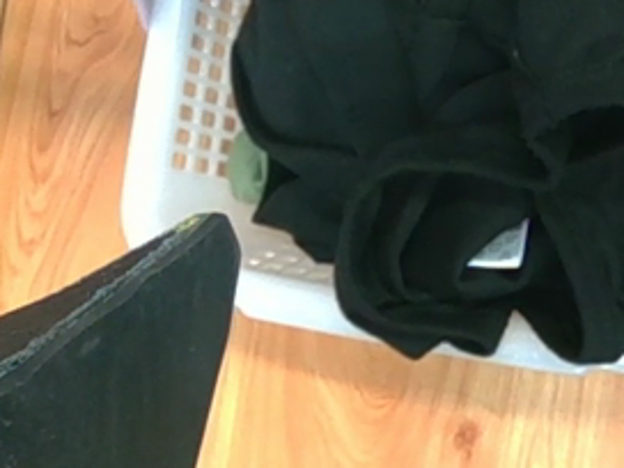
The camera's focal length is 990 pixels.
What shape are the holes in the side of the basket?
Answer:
Small squares
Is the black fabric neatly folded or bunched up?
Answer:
The black fabric is loosely bunched up.
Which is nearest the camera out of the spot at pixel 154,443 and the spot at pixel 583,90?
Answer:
the spot at pixel 154,443
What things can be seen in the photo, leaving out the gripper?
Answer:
White plastic basket, black fabric with a white tag, small green item, wood-look surface
